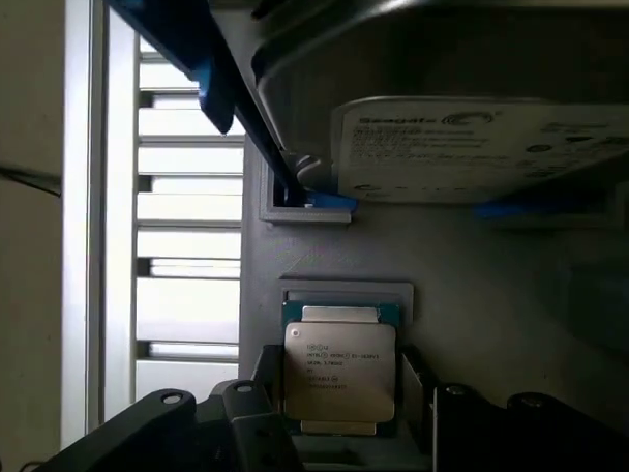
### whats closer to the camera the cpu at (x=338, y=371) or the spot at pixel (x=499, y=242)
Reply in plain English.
The closer one is the cpu at (x=338, y=371).

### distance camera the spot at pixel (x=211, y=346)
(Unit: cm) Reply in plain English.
19.1 cm.

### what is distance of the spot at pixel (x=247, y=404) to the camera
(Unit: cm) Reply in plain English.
It's 9.7 cm away.

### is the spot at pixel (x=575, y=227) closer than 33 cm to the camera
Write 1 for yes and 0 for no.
1

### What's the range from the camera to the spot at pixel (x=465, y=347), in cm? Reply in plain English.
About 17.8 cm.

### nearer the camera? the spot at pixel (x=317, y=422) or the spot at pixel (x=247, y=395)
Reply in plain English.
The spot at pixel (x=247, y=395), I think.

